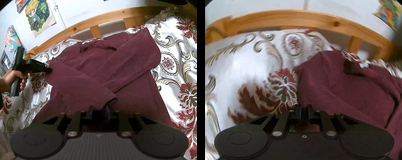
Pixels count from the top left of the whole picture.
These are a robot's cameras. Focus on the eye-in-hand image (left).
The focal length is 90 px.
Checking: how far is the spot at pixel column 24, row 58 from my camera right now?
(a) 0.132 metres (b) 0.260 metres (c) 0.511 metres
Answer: c
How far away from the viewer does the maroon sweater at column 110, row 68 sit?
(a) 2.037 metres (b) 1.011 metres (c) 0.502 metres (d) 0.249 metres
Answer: d
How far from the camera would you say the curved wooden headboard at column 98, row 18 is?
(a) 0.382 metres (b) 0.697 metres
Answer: a
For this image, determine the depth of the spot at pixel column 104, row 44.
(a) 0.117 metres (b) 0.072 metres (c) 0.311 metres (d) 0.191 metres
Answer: c
